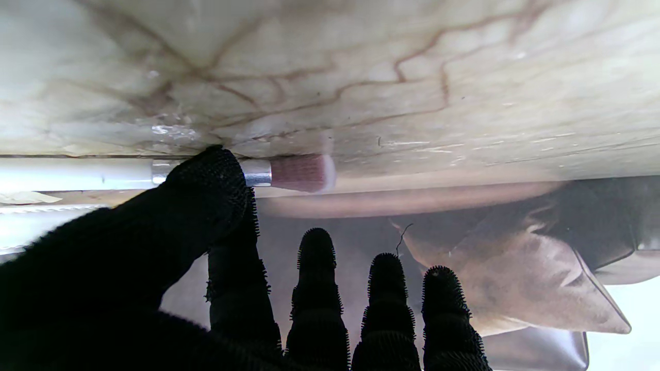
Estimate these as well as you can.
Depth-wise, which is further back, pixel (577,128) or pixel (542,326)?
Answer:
Pixel (542,326)
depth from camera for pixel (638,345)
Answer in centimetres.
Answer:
30 cm
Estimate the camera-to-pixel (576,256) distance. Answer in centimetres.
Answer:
32 cm
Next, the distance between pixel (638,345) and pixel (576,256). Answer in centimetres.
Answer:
11 cm
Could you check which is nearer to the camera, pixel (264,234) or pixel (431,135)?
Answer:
Pixel (431,135)
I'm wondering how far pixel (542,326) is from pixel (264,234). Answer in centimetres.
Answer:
35 cm
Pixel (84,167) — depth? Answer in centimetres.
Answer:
9 cm
